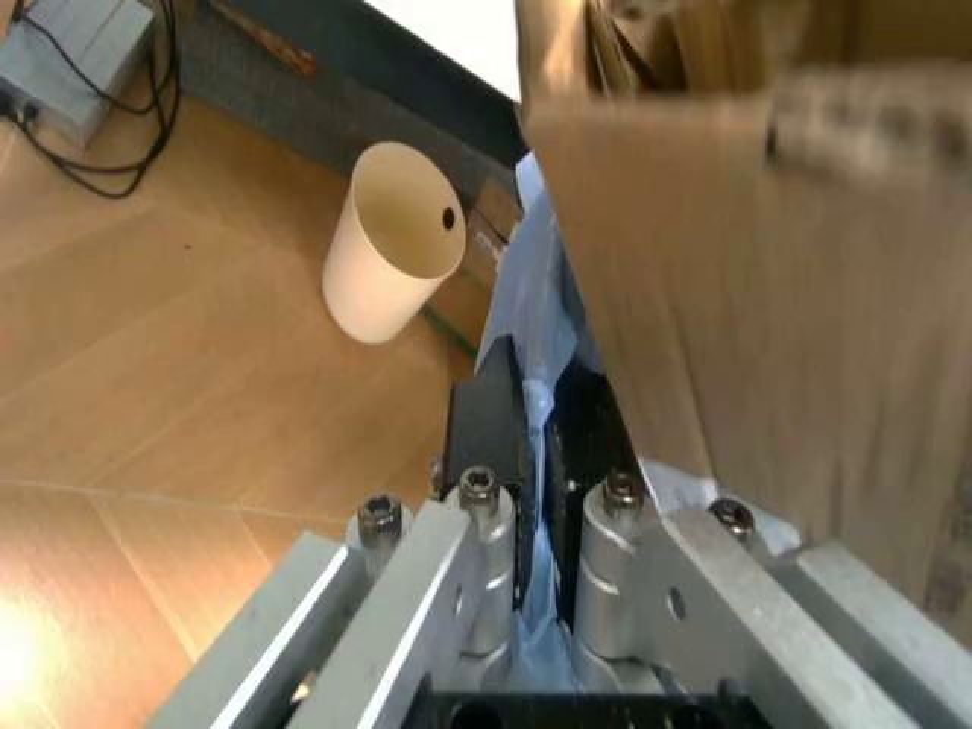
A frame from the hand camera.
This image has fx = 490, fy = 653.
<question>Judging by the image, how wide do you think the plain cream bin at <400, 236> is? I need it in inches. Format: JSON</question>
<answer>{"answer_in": 8.9}</answer>
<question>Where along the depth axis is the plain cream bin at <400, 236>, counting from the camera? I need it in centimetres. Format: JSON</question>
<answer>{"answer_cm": 104.5}</answer>
